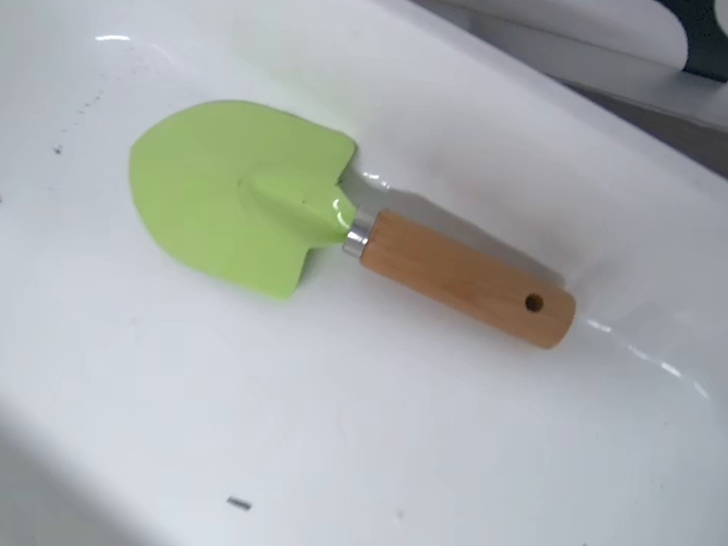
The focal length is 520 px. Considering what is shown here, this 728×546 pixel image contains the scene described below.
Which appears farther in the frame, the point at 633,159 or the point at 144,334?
the point at 144,334

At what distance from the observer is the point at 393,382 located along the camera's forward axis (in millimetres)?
205

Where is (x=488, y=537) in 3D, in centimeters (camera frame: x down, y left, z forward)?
(9.5, -4.7, 19.2)

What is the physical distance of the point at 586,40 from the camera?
271 mm

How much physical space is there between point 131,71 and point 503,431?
0.212m

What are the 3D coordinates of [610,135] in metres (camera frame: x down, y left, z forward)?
(-0.036, -0.072, 0.171)

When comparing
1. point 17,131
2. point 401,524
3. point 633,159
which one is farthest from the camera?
point 17,131

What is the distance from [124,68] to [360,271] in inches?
5.30

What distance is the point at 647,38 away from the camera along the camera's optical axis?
0.869 feet

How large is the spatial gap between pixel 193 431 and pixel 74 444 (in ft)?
0.166

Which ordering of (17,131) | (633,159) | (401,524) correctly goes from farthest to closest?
(17,131) → (401,524) → (633,159)

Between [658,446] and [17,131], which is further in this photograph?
[17,131]

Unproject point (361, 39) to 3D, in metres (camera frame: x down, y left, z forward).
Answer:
(-0.071, 0.002, 0.186)

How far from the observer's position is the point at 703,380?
0.201 m

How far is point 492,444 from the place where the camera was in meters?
0.200

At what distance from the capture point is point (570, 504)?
19.5cm

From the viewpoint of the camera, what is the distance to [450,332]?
0.210 m

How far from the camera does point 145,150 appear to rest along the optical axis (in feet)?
0.712

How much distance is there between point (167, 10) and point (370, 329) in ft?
0.481

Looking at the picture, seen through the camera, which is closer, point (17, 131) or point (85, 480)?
point (85, 480)

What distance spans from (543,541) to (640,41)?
0.692ft

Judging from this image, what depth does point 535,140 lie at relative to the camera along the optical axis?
18.3 cm

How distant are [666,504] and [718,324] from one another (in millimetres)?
62
